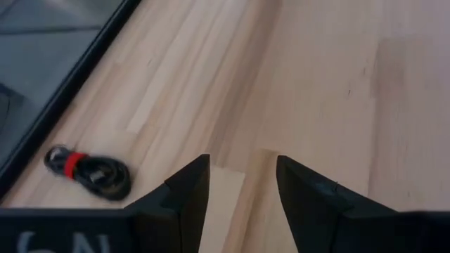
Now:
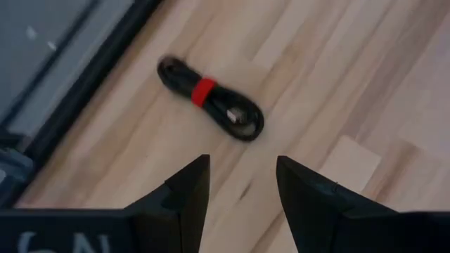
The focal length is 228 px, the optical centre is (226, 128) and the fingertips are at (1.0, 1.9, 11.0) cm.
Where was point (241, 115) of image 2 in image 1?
[102, 175]
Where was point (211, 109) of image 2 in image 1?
[81, 180]
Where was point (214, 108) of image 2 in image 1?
[81, 176]
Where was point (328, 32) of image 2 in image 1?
[182, 90]
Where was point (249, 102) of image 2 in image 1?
[114, 162]
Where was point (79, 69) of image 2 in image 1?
out of view
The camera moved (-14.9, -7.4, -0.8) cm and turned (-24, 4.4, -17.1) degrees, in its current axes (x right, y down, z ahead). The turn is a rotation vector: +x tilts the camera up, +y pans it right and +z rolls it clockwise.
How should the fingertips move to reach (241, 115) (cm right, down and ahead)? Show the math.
In image 1: (102, 175)
Lens distortion: small
Without the rotation = (102, 175) rotated by (24, -4.4, 17.1) degrees = (79, 34)
Disparity in x = 79 - 241 = -162 px
Pixels from centre = 79 - 226 = -147 px
Depth = (focal length * move right - pixels from centre * move ahead) / disparity = (228 * (-14.9) - (-147) * (-0.8)) / (-162) = (-3397.2 - 117.6) / (-162) = -3514.8 / (-162) = 21.7 cm
Right of the camera = (x - centre x) * depth / focal length = (241 - 226) * 21.7 / 228 = 1.4 cm
Down from the camera = (y - centre y) * depth / focal length = (115 - 128) * 21.7 / 228 = -1.2 cm
Offset = (right, down, depth) - fingertips = (1.4, -1.2, 21.7) - (1.0, 1.9, 11.0) = (0.4, -3.1, 10.7) cm
Between the fingers? no
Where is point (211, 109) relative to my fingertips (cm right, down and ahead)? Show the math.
In image 1: (81, 180)
Lens distortion: small
Without the rotation = (81, 180) rotated by (24, -4.4, 17.1) degrees = (55, 32)
Disparity in x = 55 - 211 = -156 px
Pixels from centre = 55 - 226 = -171 px
Depth = (focal length * move right - pixels from centre * move ahead) / disparity = (228 * (-14.9) - (-171) * (-0.8)) / (-156) = (-3397.2 - 136.8) / (-156) = -3534 / (-156) = 22.7 cm
Right of the camera = (x - centre x) * depth / focal length = (211 - 226) * 22.7 / 228 = -1.5 cm
Down from the camera = (y - centre y) * depth / focal length = (109 - 128) * 22.7 / 228 = -1.9 cm
Offset = (right, down, depth) - fingertips = (-1.5, -1.9, 22.7) - (1.0, 1.9, 11.0) = (-2.5, -3.8, 11.7) cm
Between the fingers? no
